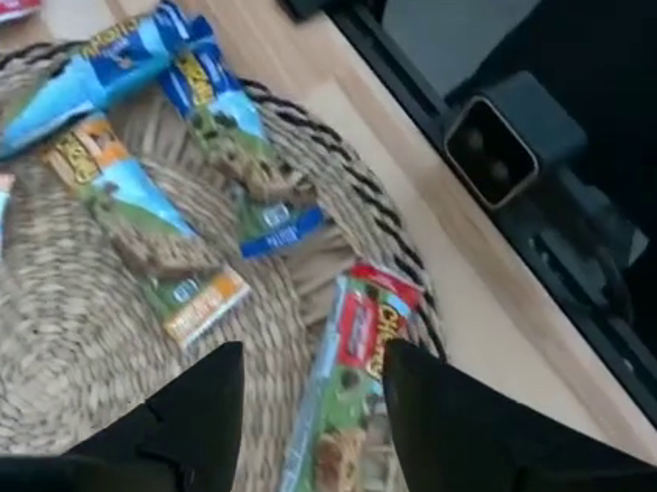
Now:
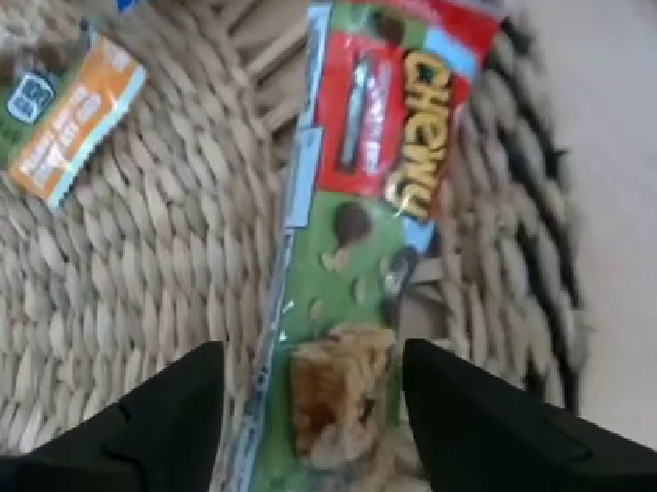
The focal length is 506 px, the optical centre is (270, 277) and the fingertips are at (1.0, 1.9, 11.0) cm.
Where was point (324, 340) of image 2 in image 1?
[332, 432]
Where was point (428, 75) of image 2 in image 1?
[389, 315]
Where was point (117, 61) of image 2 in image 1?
[235, 279]
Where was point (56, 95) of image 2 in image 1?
[199, 291]
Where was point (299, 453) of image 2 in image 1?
[316, 489]
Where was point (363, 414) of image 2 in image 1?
[349, 472]
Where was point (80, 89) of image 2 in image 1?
[212, 290]
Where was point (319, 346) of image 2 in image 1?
[330, 435]
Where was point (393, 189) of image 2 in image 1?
[369, 366]
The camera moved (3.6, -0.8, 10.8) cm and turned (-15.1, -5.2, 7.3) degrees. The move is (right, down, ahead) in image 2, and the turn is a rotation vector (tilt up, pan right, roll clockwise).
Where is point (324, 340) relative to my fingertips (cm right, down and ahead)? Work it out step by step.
Same point in image 1: (332, 432)
Lens distortion: small
Corrected for the turn = (332, 432) rotated by (15.1, 5.2, -7.3) degrees = (386, 284)
Parallax in x = 386 - 324 = 62 px
Pixels from centre = 386 - 270 = 116 px
Depth = (focal length · move right - pixels from centre · move ahead) / parallax = (506 · 3.6 - 116 · 10.8) / 62 = (1821.6 - 1252.8) / 62 = 568.8 / 62 = 9.2 cm
Right of the camera = (x - centre x) · depth / focal length = (324 - 270) · 9.2 / 506 = 1.0 cm
Down from the camera = (y - centre y) · depth / focal length = (340 - 277) · 9.2 / 506 = 1.1 cm
Offset = (right, down, depth) - fingertips = (1.0, 1.1, 9.2) - (1.0, 1.9, 11.0) = (0.0, -0.8, -1.8) cm
Between the fingers? maybe
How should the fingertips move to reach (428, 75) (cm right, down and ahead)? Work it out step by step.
Same point in image 1: (389, 315)
Lens distortion: small
Corrected for the turn = (389, 315) rotated by (15.1, 5.2, -7.3) degrees = (437, 161)
Parallax in y = 161 - 75 = 86 px
Pixels from centre = 161 - 277 = -116 px
Depth = (focal length · move down - pixels from centre · move ahead) / parallax = (506 · (-0.8) - (-116) · 10.8) / 86 = (-404.8 - (-1252.8)) / 86 = 848 / 86 = 9.9 cm
Right of the camera = (x - centre x) · depth / focal length = (428 - 270) · 9.9 / 506 = 3.1 cm
Down from the camera = (y - centre y) · depth / focal length = (75 - 277) · 9.9 / 506 = -4.0 cm
Offset = (right, down, depth) - fingertips = (3.1, -4.0, 9.9) - (1.0, 1.9, 11.0) = (2.1, -5.9, -1.1) cm
Between the fingers? no
